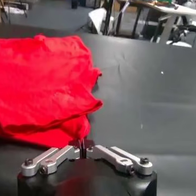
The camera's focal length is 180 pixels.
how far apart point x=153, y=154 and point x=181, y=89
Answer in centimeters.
21.6 centimeters.

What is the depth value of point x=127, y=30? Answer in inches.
142.6 inches.

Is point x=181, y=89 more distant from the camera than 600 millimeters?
No.

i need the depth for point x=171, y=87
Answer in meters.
0.403 meters.

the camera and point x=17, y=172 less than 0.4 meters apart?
Yes.

